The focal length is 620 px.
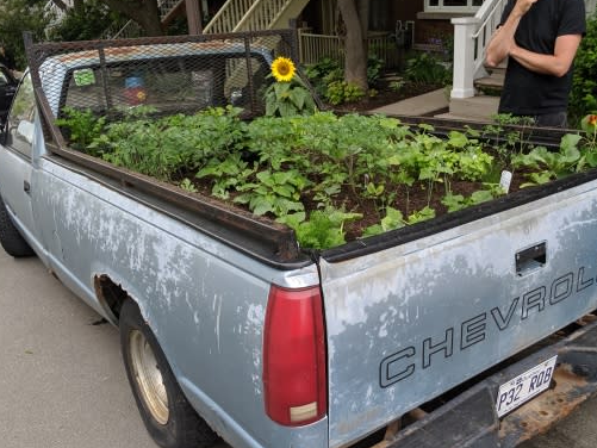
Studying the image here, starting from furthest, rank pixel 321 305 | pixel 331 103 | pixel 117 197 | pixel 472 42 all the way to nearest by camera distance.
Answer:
pixel 331 103, pixel 472 42, pixel 117 197, pixel 321 305

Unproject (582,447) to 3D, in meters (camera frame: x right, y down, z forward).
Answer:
(1.30, 1.02, 2.82)

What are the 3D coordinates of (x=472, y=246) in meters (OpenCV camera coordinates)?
(0.57, 0.07, 2.01)

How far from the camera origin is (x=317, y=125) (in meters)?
3.22

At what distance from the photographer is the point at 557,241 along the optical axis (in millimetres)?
2239

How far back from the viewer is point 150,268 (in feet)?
7.89

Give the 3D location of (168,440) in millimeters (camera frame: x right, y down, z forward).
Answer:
(-585, 976, 2828)

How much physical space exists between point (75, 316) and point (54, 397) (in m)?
1.05

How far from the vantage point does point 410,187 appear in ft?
9.80

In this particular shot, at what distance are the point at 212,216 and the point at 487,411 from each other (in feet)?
3.69

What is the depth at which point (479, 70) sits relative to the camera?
9.39 meters

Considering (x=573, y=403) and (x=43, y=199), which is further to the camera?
(x=43, y=199)

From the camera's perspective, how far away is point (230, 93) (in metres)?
4.43

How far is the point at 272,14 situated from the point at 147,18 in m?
4.28

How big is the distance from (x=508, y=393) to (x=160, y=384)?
161 centimetres

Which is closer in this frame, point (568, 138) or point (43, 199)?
point (568, 138)

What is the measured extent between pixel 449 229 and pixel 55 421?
7.95 feet

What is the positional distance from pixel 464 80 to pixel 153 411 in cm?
744

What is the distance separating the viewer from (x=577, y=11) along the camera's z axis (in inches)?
132

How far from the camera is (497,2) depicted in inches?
367

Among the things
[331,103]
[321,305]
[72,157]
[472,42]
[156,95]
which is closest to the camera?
[321,305]

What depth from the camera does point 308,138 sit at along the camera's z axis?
3.05 metres
